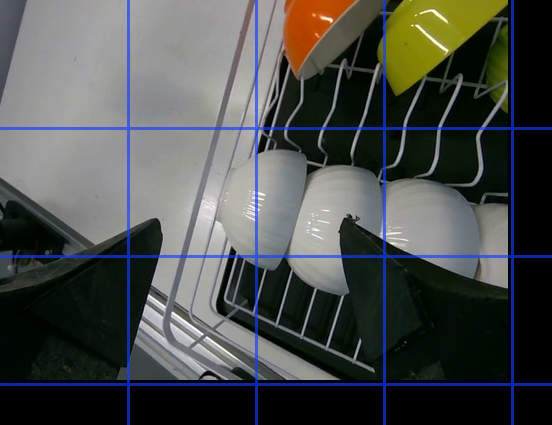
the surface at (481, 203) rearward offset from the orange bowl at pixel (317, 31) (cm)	5.0
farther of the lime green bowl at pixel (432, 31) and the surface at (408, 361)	lime green bowl at pixel (432, 31)
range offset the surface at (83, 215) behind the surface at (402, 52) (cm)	34.6
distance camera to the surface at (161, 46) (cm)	51.7
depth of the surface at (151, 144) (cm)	51.7
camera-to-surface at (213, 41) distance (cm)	47.5
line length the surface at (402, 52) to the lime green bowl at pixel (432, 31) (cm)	2.4
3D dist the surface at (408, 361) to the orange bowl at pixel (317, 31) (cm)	23.4
